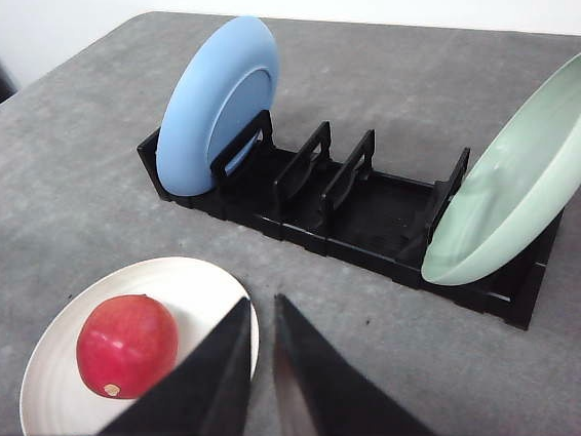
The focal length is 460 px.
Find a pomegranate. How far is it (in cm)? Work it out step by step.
Position in the image: (127, 335)
Edges: (126, 295), (126, 398)
Apparent span = 398 − 295 = 103 px
True span ≈ 7.7 cm
Depth = focal length × true span ÷ apparent span = 460 × 7.7 ÷ 103 = 34.4 cm
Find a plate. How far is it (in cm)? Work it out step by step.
Position in the image: (228, 83)
Edges: (160, 180), (269, 31)
Apparent span = √((269 − 160)² + (180 − 31)²) = 185 px
True span ≈ 18.4 cm
Depth = focal length × true span ÷ apparent span = 460 × 18.4 ÷ 185 = 45.8 cm
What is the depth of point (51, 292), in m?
0.491
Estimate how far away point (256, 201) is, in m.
0.512
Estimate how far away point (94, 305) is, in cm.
44.6
